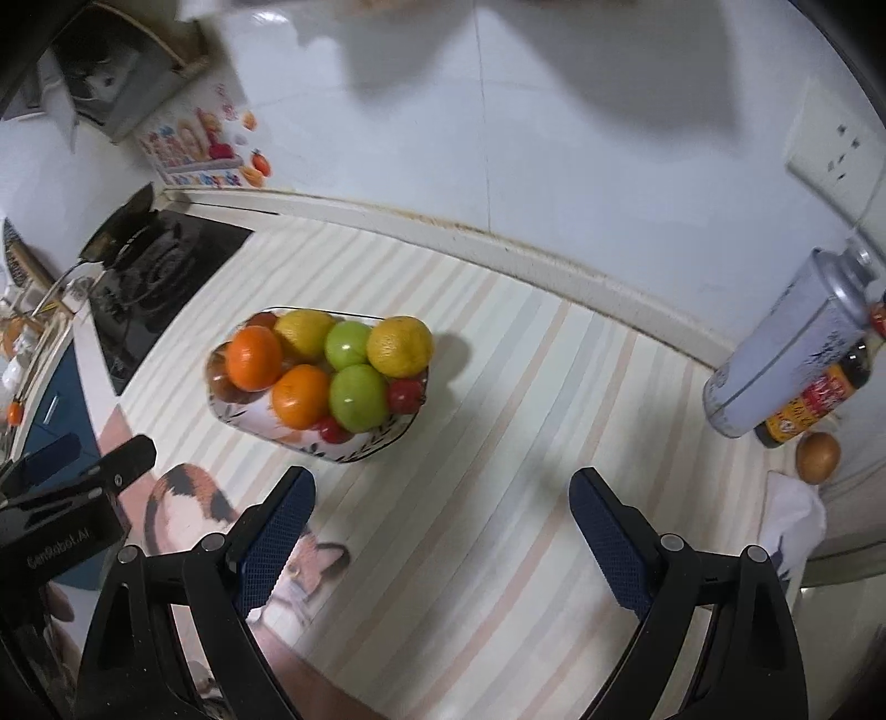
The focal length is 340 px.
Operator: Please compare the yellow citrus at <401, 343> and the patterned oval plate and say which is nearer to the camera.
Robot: the yellow citrus
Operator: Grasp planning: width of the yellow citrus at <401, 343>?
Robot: 5.8 centimeters
